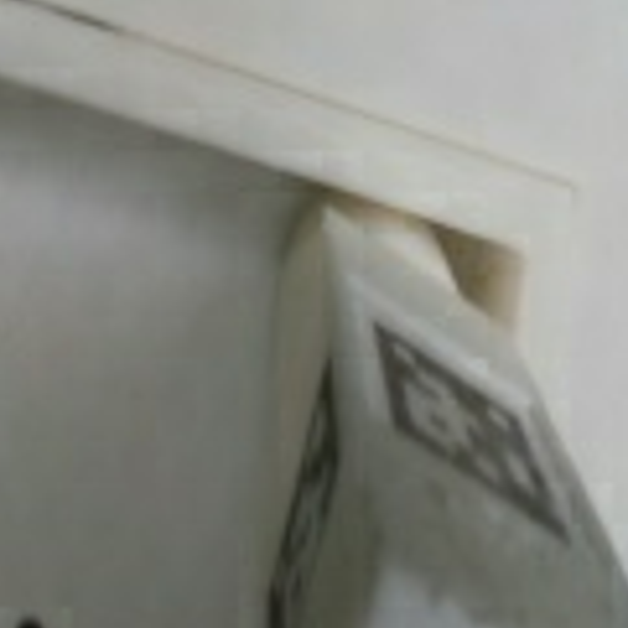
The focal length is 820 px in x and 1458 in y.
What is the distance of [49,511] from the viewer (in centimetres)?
15.6

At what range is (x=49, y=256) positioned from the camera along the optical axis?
0.15 metres

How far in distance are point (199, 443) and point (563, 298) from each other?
6.8 centimetres

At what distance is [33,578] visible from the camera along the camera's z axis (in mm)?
158

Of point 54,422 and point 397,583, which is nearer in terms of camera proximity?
point 397,583

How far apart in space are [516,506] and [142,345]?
8.7 cm

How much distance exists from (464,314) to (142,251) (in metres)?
0.06

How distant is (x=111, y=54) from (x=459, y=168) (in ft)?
0.17

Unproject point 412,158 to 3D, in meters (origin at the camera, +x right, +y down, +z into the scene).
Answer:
(0.014, -0.013, 0.119)

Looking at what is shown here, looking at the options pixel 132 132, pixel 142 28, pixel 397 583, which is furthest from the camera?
pixel 132 132

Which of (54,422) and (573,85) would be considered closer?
(573,85)

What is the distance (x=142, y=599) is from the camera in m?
0.16

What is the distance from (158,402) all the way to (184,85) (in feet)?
0.15

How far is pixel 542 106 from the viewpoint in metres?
0.12

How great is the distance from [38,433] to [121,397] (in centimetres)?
1.6

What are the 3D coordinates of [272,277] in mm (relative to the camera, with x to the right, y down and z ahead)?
(-8, -4, 149)

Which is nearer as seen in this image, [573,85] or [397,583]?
[397,583]

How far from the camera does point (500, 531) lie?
0.07m

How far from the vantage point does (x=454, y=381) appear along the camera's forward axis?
94mm

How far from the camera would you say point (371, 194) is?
0.392ft

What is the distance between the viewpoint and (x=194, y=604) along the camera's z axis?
0.523 feet

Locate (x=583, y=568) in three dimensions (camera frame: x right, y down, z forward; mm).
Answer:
(26, 14, 78)

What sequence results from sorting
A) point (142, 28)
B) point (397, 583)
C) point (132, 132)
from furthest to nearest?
point (132, 132) → point (142, 28) → point (397, 583)
